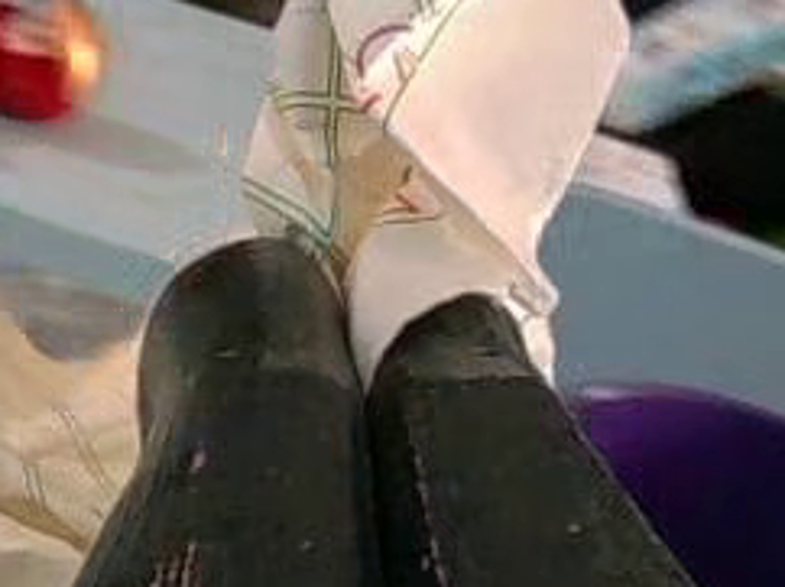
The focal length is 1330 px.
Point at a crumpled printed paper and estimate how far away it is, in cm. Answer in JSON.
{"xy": [439, 50], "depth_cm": 10.7}
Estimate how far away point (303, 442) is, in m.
0.068
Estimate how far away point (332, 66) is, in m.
0.109
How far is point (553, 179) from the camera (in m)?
0.112
